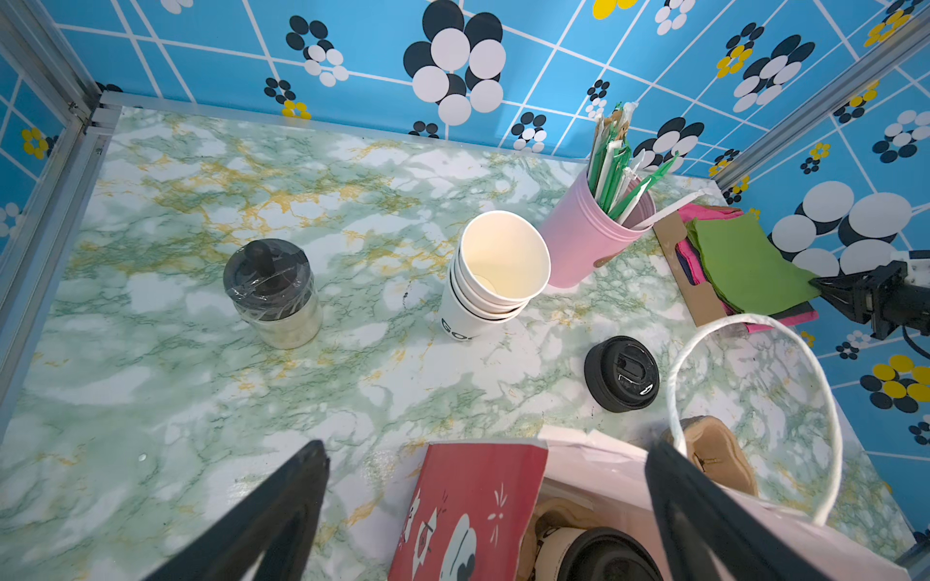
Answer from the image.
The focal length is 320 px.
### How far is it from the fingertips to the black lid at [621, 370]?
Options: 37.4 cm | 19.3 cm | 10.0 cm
37.4 cm

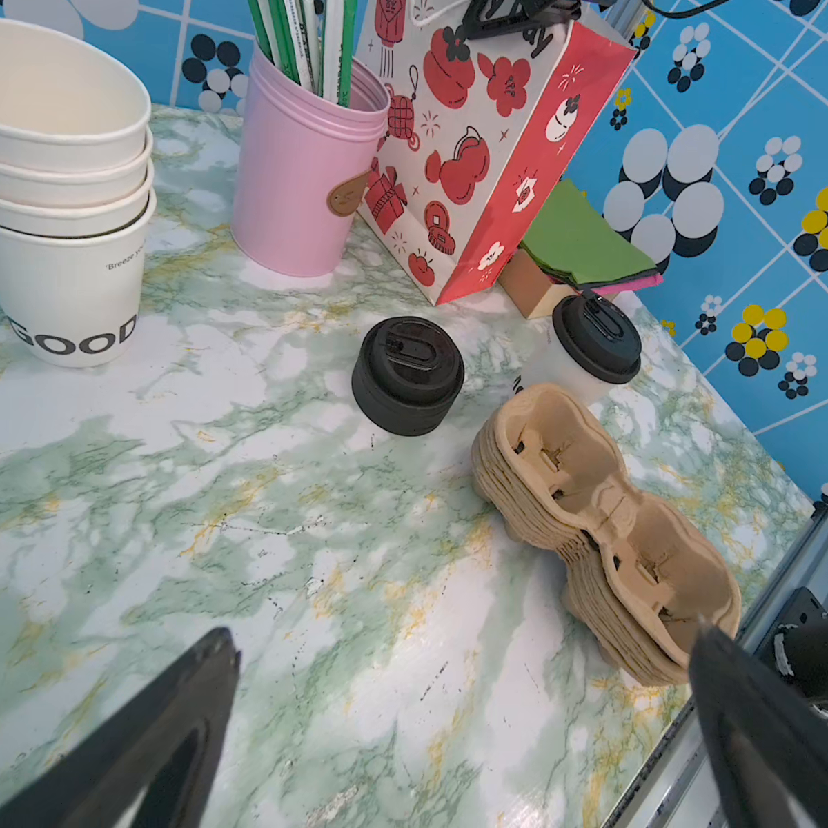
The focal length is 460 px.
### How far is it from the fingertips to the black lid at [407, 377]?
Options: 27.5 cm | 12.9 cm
27.5 cm

